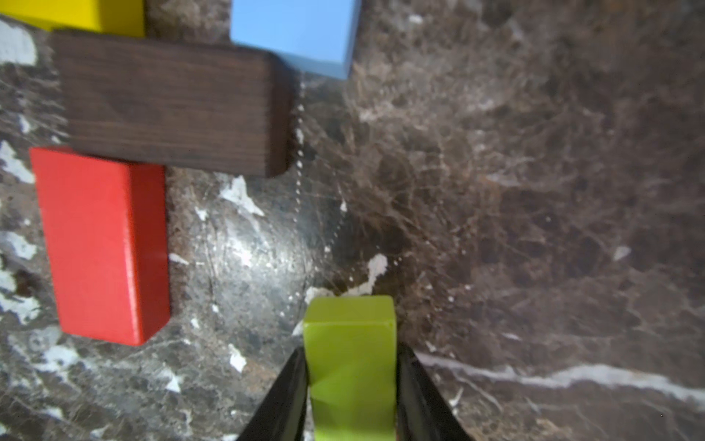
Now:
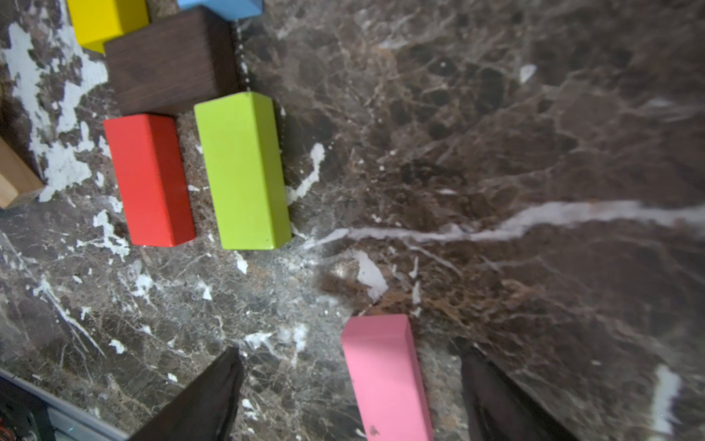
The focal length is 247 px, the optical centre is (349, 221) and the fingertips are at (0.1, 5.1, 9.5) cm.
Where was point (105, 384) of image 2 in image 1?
out of view
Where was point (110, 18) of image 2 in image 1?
[83, 4]
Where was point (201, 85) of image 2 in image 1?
[246, 163]
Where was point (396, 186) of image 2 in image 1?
[461, 319]
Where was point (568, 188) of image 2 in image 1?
[620, 356]
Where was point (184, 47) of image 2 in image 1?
[226, 101]
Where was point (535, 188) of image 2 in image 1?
[593, 351]
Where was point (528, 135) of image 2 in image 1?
[603, 305]
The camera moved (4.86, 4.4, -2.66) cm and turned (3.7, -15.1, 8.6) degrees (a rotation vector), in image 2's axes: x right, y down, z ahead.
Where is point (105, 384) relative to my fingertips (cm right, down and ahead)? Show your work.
Match in image 1: out of view, so can't triangulate
Depth by eye ~ 21.0 cm
Right of the camera ~ -20.8 cm
Down from the camera ~ 13.0 cm
Offset = (right, down, depth) - fingertips = (-20.8, 13.0, 21.0) - (0.1, 5.1, 9.5) = (-20.9, 7.9, 11.5) cm
Between the fingers? no
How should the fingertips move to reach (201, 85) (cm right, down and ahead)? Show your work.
Match in image 1: (246, 163)
Lens distortion: small
Without the rotation = (246, 163) rotated by (-3.7, 15.1, -8.6) degrees = (311, 193)
Shift in x = 311 - 201 = 110 px
Pixels from centre = 311 - 349 = -38 px
Depth = (focal length * move right - pixels from centre * move ahead) / shift = (247 * 4.86 - (-38) * (-2.66)) / 110 = (1200.42 - 101.08) / 110 = 1099.34 / 110 = 10.0 cm
Right of the camera ~ -6.0 cm
Down from the camera ~ -5.1 cm
Offset = (right, down, depth) - fingertips = (-6.0, -5.1, 10.0) - (0.1, 5.1, 9.5) = (-6.1, -10.2, 0.5) cm
Between the fingers? no
